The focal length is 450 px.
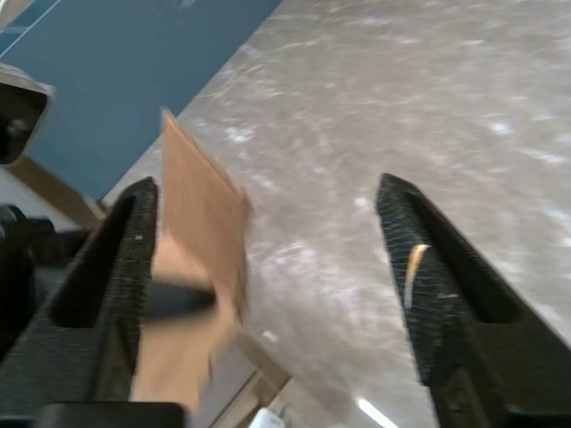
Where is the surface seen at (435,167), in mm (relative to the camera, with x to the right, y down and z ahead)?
(100, -32, 320)

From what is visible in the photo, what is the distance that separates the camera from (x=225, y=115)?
47.7cm

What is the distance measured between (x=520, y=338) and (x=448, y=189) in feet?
0.793

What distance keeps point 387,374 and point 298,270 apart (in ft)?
0.308

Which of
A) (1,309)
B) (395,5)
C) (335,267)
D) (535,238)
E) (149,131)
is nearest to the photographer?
(1,309)

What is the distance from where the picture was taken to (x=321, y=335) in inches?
11.15

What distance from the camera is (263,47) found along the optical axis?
528mm

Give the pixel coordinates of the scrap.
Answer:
[201,229]

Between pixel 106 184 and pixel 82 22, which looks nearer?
pixel 82 22

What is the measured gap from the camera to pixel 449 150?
0.322m

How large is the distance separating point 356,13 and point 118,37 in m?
0.249

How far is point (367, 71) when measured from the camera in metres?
0.414

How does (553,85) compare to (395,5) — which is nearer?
(553,85)

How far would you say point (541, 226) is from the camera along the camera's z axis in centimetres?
26.4

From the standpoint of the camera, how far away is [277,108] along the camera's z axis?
17.41 inches

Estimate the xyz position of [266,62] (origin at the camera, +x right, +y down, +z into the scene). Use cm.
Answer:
(-2.2, -16.9, 50.2)

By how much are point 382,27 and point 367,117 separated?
12.1 cm

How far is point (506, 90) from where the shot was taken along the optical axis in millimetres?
331
